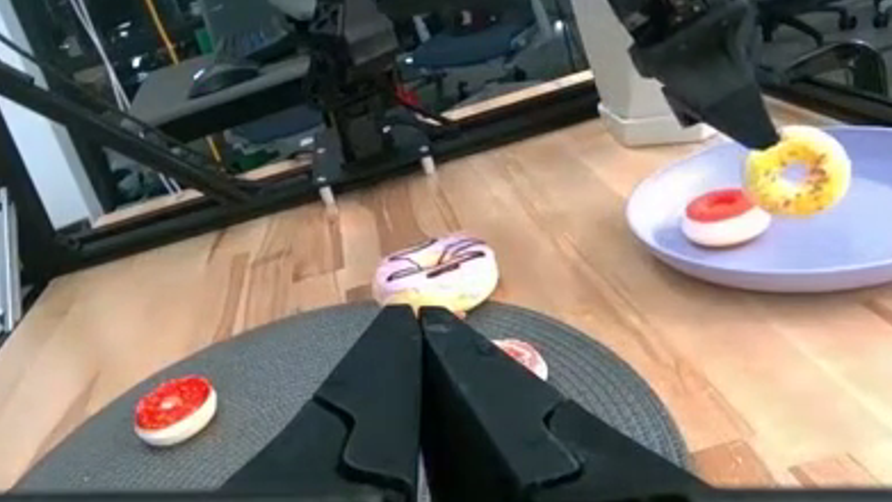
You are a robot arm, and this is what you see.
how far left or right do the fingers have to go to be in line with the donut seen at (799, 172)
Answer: right by 22.3cm
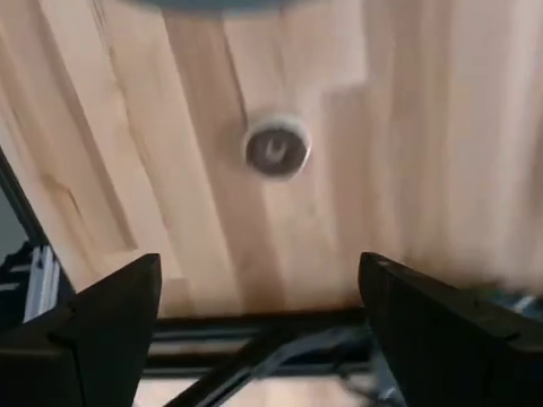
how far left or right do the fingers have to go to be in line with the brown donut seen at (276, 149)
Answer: right by 2.3cm
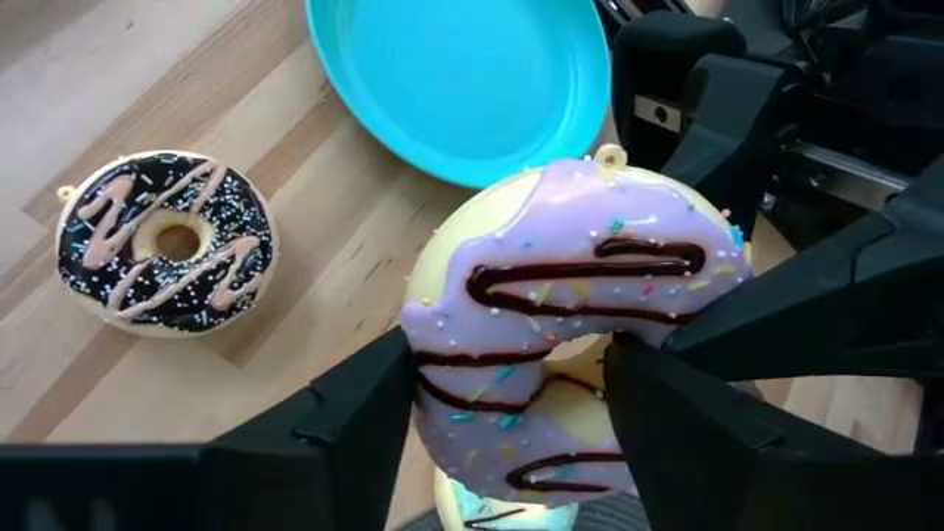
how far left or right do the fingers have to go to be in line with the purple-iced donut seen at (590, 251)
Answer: right by 1.1cm
